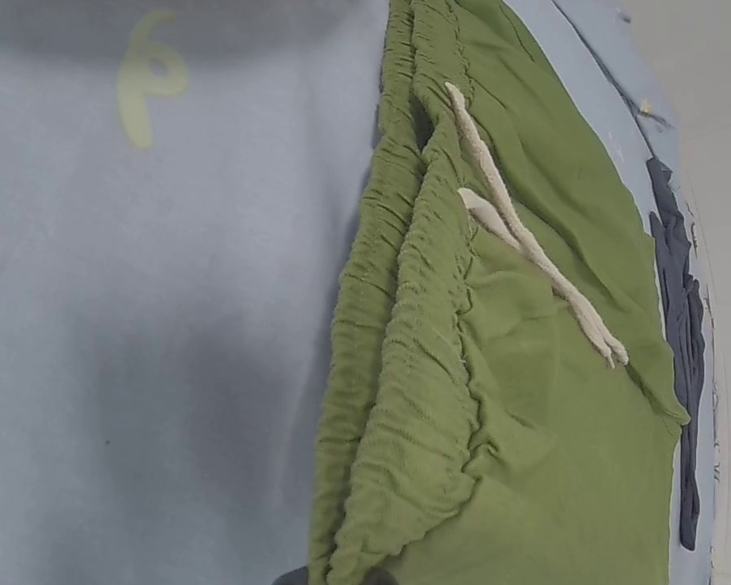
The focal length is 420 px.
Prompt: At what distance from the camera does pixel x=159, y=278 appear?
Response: 0.100 metres

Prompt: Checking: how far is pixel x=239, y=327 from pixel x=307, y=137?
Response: 0.076 metres

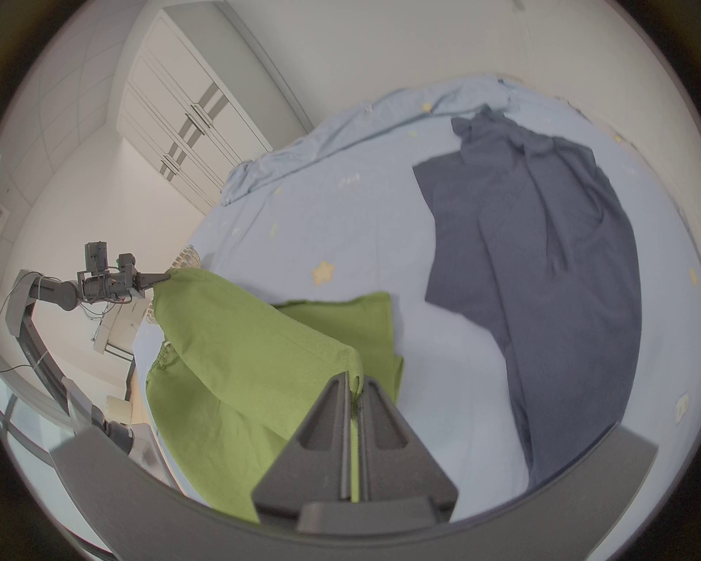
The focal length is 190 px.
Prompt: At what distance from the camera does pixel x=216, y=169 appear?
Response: 1.297 metres

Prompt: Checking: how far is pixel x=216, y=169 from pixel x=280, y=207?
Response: 1.504 metres

